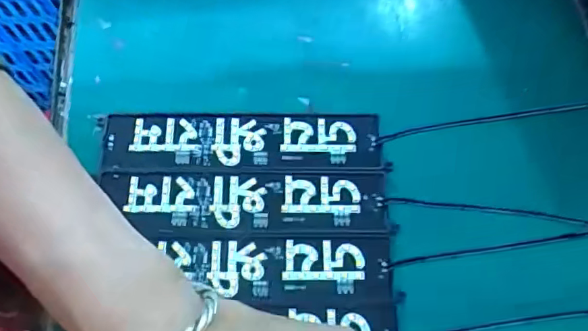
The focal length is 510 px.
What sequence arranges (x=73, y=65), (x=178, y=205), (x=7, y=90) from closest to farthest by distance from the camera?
(x=7, y=90)
(x=178, y=205)
(x=73, y=65)

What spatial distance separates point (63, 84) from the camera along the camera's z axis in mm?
338

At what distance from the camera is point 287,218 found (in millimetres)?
303

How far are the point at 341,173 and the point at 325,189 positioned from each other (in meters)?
0.015

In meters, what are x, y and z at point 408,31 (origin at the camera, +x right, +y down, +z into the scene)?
(0.080, -0.094, 0.358)

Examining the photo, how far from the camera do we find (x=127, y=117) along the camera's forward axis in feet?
1.065

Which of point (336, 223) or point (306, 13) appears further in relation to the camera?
point (306, 13)

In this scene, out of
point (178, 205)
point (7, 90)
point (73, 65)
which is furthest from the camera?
point (73, 65)

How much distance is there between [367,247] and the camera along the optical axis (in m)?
0.298

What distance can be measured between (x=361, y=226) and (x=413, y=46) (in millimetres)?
134

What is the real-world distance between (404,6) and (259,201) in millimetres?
179

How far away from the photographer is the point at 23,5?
2.416ft

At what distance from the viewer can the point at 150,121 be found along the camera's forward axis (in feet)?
1.067

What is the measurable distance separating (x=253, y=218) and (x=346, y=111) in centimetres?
9.2

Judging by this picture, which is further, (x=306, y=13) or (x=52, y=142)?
(x=306, y=13)

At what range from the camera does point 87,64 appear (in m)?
0.344

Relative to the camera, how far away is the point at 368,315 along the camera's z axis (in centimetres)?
28.5

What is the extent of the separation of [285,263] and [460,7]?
223mm

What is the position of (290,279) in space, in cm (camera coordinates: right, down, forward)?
(-0.2, 6.5, 29.1)

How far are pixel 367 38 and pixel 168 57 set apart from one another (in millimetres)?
138

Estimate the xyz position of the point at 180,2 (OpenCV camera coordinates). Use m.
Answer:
(-0.081, -0.117, 0.366)

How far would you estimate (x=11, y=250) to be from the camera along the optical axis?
24.1 cm

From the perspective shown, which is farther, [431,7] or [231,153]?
[431,7]
